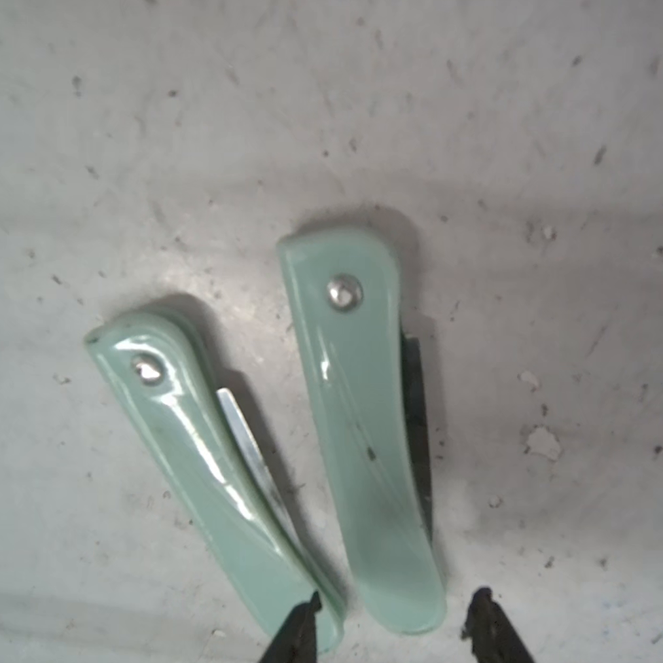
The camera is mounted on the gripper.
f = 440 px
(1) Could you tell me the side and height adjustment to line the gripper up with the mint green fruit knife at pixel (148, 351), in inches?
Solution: Left 2.1 inches, up 2.0 inches
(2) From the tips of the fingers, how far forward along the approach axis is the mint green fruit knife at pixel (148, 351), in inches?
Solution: About 0.8 inches
